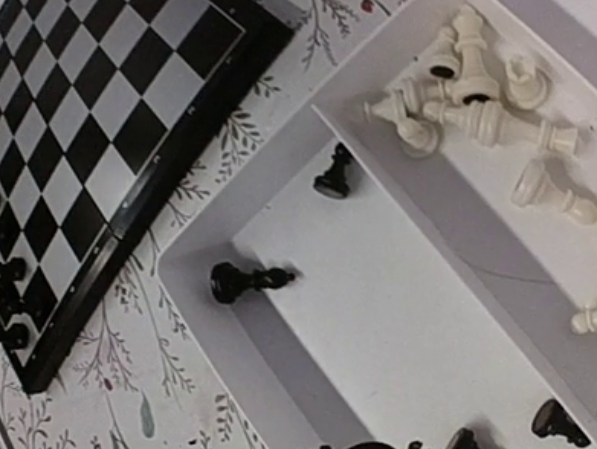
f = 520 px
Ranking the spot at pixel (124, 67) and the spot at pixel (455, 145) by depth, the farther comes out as the spot at pixel (124, 67).
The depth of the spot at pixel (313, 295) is 23.0 cm.
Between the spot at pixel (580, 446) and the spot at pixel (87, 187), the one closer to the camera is the spot at pixel (580, 446).
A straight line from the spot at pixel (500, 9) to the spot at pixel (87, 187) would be 23.7 cm long.
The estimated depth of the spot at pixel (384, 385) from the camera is 21.1 cm.
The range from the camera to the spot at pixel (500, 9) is 17.5 cm.
